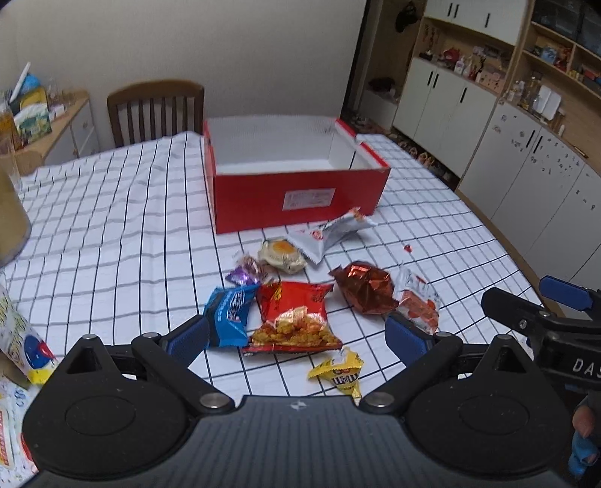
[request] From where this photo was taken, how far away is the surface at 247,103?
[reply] 118.8 centimetres or so.
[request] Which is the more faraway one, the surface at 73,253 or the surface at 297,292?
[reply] the surface at 73,253
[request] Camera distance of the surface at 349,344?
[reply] I'd say 32.1 centimetres.
